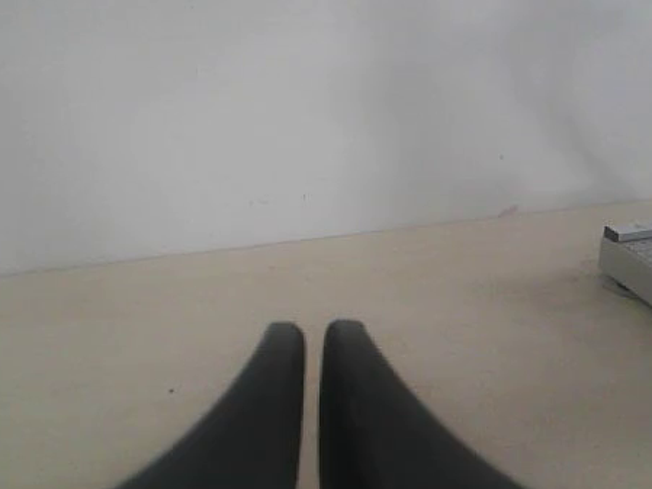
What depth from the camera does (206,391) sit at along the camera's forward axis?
19.65 inches

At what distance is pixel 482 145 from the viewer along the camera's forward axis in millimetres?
716

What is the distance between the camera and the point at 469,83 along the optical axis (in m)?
0.68

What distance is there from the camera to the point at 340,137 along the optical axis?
675 millimetres

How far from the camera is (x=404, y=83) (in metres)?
0.67

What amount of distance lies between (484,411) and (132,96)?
0.39 metres

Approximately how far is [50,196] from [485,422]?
16.42 inches

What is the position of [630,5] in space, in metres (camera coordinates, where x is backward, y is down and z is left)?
(-0.689, -0.232, -0.294)

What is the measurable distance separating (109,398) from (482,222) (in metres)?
0.42

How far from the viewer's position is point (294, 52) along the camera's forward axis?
629 mm

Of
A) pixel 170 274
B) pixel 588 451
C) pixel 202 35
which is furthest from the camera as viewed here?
pixel 170 274

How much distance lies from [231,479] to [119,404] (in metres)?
0.45

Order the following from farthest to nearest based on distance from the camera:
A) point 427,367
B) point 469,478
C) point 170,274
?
point 170,274
point 427,367
point 469,478

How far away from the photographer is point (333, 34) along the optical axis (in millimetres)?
631

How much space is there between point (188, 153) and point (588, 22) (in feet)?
1.32

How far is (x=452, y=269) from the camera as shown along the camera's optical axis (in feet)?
2.13

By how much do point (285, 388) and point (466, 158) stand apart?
2.139 feet

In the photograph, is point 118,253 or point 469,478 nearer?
point 469,478

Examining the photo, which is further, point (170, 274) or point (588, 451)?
point (170, 274)

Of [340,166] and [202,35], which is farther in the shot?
[340,166]

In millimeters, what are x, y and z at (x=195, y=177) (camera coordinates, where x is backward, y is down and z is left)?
(-658, -62, 121)

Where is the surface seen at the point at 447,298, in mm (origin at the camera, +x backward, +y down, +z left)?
(-603, 45, -102)

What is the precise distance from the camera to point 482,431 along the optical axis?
44.9 cm
